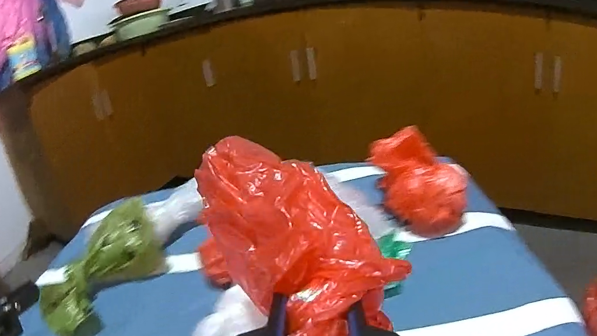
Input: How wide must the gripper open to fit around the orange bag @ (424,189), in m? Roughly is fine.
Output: approximately 0.07 m
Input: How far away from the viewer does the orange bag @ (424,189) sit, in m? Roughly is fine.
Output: approximately 0.32 m
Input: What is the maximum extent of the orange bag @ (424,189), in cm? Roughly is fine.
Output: approximately 12 cm
